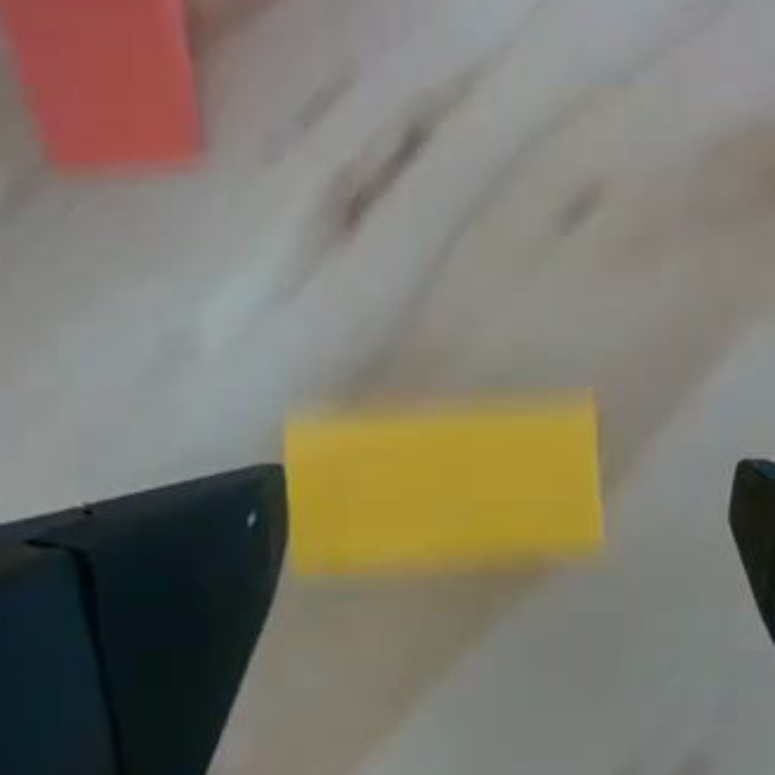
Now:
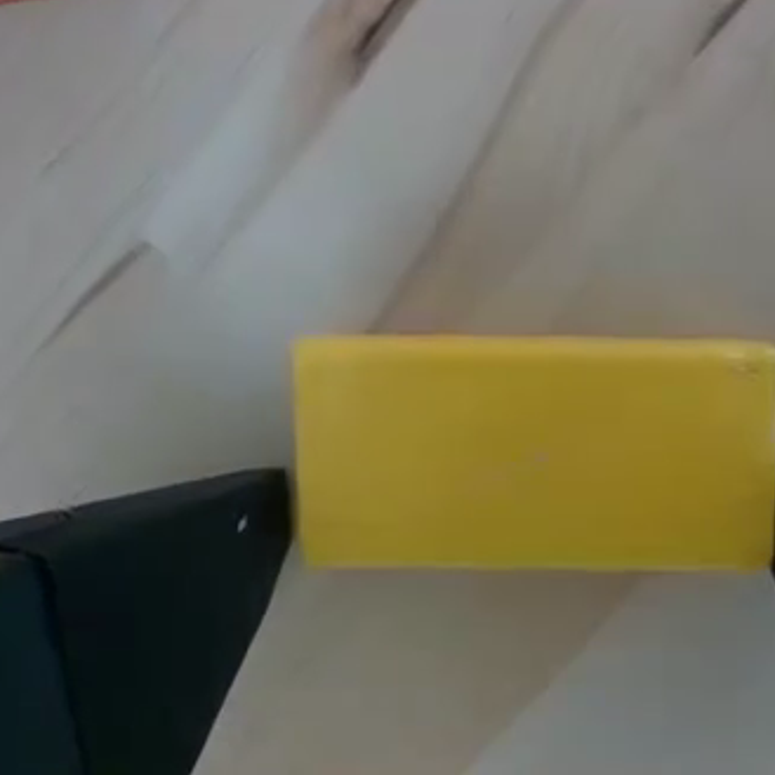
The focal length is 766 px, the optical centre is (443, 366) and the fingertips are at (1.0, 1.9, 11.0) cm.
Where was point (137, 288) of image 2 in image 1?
[180, 365]
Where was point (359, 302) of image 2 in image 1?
[329, 380]
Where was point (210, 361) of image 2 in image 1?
[226, 414]
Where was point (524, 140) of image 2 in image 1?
[450, 281]
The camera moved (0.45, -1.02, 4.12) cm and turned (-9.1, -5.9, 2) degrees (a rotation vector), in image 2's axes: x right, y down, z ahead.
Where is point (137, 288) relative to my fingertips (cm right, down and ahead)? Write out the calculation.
In image 1: (180, 365)
Lens distortion: small
Without the rotation = (180, 365) rotated by (9.1, 5.9, -2) degrees = (261, 252)
Shift in x = 261 - 137 = 124 px
Pixels from centre = 261 - 443 = -182 px
Depth = (focal length * move right - pixels from centre * move ahead) / shift = (766 * 0.45 - (-182) * 4.12) / 124 = (344.7 - (-749.84)) / 124 = 1094.54 / 124 = 8.8 cm
Right of the camera = (x - centre x) * depth / focal length = (137 - 443) * 8.8 / 766 = -3.5 cm
Down from the camera = (y - centre y) * depth / focal length = (288 - 366) * 8.8 / 766 = -0.9 cm
From the fingertips = (right, down, depth) - fingertips = (-3.5, -0.9, 8.8) - (1.0, 1.9, 11.0) = (-4.5, -2.8, -2.2) cm
If I closed now, would that point be between the fingertips? no
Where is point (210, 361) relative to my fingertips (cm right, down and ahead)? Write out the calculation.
In image 1: (226, 414)
Lens distortion: small
Without the rotation = (226, 414) rotated by (9.1, 5.9, -2) degrees = (309, 298)
Shift in x = 309 - 210 = 99 px
Pixels from centre = 309 - 443 = -134 px
Depth = (focal length * move right - pixels from centre * move ahead) / shift = (766 * 0.45 - (-134) * 4.12) / 99 = (344.7 - (-552.08)) / 99 = 896.78 / 99 = 9.1 cm
Right of the camera = (x - centre x) * depth / focal length = (210 - 443) * 9.1 / 766 = -2.8 cm
Down from the camera = (y - centre y) * depth / focal length = (361 - 366) * 9.1 / 766 = -0.1 cm
From the fingertips = (right, down, depth) - fingertips = (-2.8, -0.1, 9.1) - (1.0, 1.9, 11.0) = (-3.8, -2.0, -1.9) cm
If I closed now, would that point be between the fingertips? no
